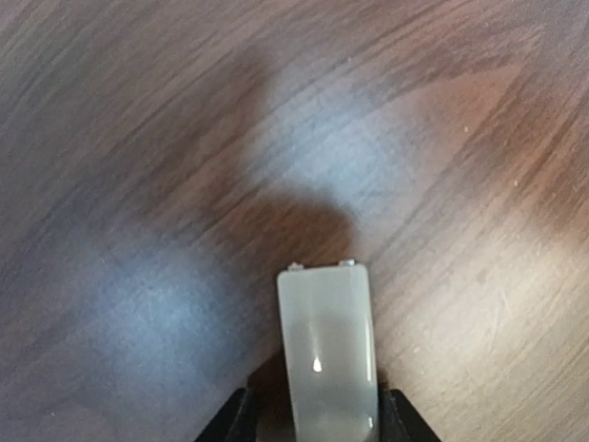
Q: Camera distance of pixel column 345, row 231?
A: Roughly 3.7in.
Q: If you measured straight from pixel column 374, row 121 to pixel column 498, row 436 with a ruler, what would you get?
A: Roughly 4.4in.
Q: Could you tell me how far apart pixel column 429, row 199 and pixel column 235, row 384 really are?
A: Roughly 3.0in.
Q: How far away does pixel column 374, row 121 sit from the point where this was shot?
A: Roughly 3.6in.
Q: Tell me how far it is between pixel column 512, row 312 and pixel column 280, row 6.
A: Roughly 4.5in.
Q: How far does pixel column 512, row 312 lie from the point of view of this shot?
A: Roughly 3.6in.
